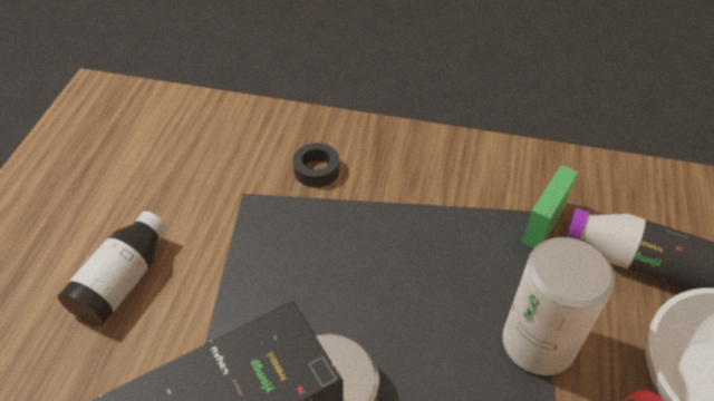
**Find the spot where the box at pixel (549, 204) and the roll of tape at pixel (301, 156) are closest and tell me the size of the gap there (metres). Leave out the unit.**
0.21

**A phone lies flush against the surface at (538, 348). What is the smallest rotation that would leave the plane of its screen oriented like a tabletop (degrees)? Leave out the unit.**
90

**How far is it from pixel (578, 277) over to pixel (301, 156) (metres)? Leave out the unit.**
0.34

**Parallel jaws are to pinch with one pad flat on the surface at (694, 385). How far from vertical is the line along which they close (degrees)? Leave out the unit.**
0

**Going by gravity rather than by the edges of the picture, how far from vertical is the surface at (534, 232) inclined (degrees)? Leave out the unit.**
0

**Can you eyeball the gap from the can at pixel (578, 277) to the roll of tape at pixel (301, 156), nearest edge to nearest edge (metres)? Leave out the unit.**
0.24

